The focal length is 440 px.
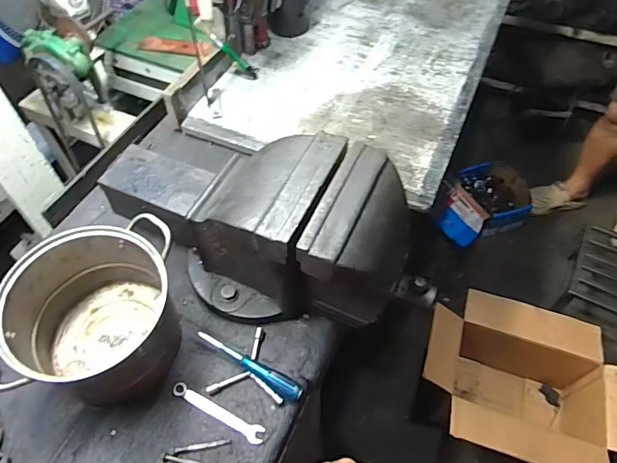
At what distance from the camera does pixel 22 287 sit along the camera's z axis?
63.6 centimetres

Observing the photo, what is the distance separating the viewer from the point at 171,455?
64.0 centimetres

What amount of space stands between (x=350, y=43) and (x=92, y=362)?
98.9 centimetres

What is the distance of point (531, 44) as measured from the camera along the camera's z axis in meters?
2.161

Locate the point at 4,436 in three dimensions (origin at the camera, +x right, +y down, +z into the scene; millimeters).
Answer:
(-454, 305, 639)

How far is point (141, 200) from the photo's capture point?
727 mm

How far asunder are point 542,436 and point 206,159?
1.164m

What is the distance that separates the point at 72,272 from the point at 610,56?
8.429 feet

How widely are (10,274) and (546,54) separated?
7.652 feet

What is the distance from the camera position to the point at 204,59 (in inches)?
40.28

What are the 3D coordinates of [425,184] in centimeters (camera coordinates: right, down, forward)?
(23.6, -9.6, 91.3)

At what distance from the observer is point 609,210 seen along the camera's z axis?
90.80 inches

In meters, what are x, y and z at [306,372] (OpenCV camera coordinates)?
(-0.005, 0.225, 0.714)

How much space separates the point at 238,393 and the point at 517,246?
161.0 cm

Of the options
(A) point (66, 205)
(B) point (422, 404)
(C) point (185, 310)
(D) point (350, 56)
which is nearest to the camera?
(C) point (185, 310)

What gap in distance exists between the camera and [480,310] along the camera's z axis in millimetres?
1421

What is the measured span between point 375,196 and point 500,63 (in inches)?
81.39

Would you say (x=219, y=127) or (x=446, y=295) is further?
(x=446, y=295)

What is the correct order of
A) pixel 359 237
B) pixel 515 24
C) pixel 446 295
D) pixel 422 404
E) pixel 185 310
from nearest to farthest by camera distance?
pixel 359 237 → pixel 185 310 → pixel 422 404 → pixel 446 295 → pixel 515 24

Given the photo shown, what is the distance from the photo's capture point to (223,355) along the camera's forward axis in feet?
2.346

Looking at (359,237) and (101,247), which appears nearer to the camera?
(359,237)

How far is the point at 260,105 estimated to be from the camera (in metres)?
1.046

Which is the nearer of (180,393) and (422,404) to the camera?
(180,393)
